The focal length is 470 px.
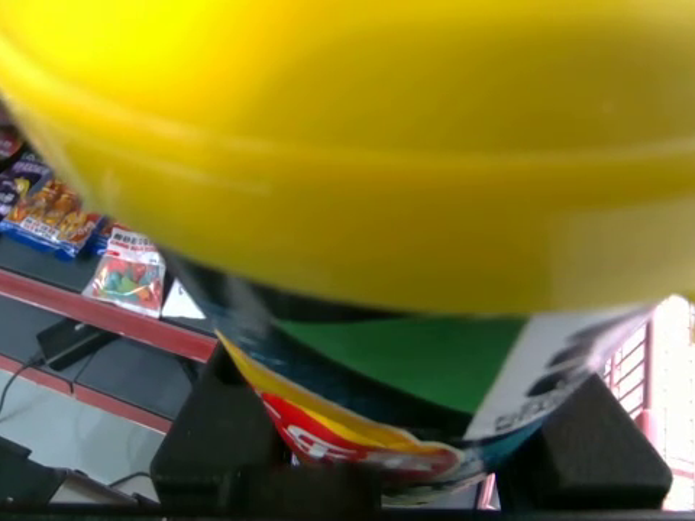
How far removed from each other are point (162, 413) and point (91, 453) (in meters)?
0.24

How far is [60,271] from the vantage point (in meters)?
0.70

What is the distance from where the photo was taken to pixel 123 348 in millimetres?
1071

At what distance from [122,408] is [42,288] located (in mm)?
434

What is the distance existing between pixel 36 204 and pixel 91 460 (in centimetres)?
63.5

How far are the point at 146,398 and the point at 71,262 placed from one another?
0.41 meters

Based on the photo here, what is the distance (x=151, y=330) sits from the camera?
67.0 cm

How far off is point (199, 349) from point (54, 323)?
645 mm

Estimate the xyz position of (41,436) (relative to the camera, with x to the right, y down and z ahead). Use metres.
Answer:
(-0.722, 0.414, 1.101)

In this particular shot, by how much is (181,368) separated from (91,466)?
1.039 feet

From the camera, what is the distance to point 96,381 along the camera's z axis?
103.5cm

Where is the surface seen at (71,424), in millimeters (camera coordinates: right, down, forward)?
(-652, 388, 1105)

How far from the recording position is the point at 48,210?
0.74 meters

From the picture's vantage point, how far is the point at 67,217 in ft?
2.39

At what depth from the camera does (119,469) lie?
105.8 cm

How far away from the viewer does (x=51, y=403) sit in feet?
3.72

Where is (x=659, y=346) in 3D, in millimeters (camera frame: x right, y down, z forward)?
(248, 69, 379)

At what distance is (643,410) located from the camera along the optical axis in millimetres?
346
